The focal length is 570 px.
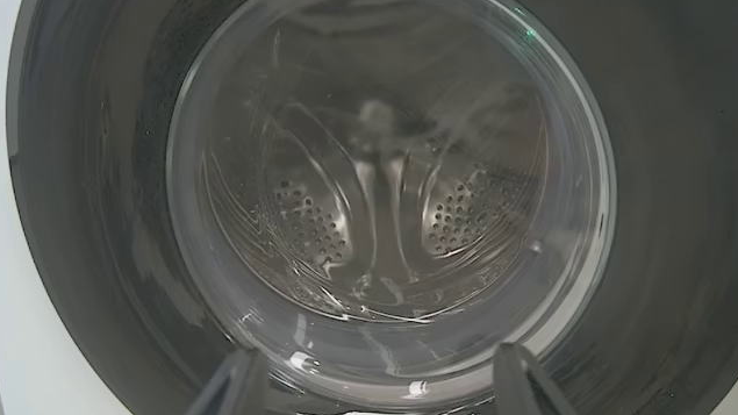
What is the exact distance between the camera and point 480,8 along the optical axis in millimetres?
377

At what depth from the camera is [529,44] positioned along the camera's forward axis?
381 millimetres

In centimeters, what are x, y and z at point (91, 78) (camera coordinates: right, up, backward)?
(-17.3, 7.9, -37.7)

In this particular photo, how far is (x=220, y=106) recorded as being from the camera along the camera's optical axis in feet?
1.398

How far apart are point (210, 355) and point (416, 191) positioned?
0.689ft

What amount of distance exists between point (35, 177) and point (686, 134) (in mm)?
414

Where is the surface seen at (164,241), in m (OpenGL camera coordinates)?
(-0.152, -0.027, -0.432)

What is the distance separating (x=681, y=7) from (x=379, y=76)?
19.5 cm

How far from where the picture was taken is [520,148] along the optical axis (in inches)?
16.83

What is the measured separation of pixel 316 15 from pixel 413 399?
0.298 m

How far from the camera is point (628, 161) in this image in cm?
36.9

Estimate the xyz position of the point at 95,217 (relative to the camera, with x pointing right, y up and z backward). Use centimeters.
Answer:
(-18.8, -0.9, -40.2)

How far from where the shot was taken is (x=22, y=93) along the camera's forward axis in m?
0.370

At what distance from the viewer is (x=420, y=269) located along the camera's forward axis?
1.559 ft

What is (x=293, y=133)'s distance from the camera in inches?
17.67

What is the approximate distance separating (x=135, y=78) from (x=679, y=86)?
0.337 meters

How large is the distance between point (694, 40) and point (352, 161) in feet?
0.799

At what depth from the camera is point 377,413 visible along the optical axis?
446 mm
